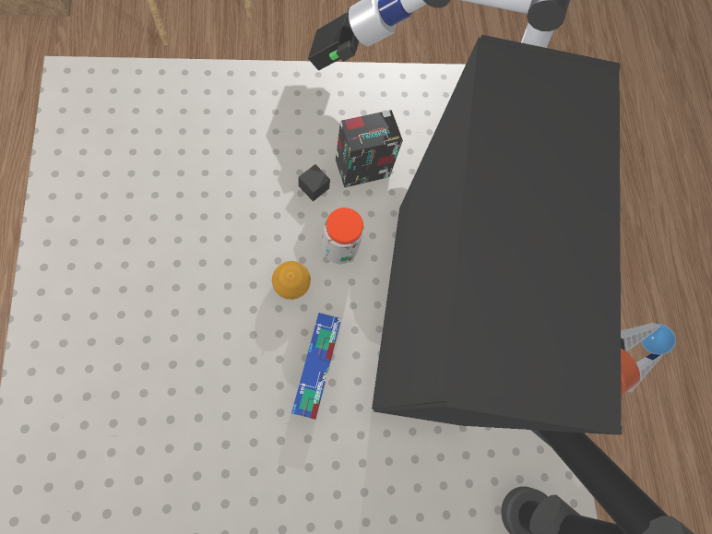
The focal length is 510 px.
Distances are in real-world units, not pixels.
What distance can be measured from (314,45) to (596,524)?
93.1 centimetres

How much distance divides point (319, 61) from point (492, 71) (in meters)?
0.510

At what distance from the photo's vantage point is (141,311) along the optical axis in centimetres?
94.0

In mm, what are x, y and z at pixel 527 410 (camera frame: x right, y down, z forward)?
(155, 131, 461)

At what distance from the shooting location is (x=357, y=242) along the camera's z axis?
0.902 meters

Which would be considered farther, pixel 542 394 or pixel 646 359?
pixel 646 359

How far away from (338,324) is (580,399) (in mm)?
519

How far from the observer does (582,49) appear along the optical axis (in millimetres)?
2358

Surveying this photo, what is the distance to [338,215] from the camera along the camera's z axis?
0.893m

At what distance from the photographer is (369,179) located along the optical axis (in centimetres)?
104.6

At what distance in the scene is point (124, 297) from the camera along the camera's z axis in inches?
37.15

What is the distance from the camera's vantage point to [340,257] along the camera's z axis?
95.7 cm

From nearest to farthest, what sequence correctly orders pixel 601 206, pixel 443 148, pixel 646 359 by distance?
pixel 601 206 < pixel 443 148 < pixel 646 359

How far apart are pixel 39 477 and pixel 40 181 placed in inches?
21.30

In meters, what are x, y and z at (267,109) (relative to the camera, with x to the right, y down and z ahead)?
(-0.190, -0.337, 1.084)

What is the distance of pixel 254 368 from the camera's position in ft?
3.054

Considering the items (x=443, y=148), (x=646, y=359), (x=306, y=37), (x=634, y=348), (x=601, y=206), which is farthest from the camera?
(x=306, y=37)

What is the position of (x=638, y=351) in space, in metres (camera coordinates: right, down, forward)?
(1.098, 0.330, 1.966)

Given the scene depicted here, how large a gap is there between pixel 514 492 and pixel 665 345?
378 mm

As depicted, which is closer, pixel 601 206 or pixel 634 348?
pixel 601 206

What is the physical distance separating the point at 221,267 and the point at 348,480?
0.454 m

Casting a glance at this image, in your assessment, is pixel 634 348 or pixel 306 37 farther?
pixel 306 37

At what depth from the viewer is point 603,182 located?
0.538m
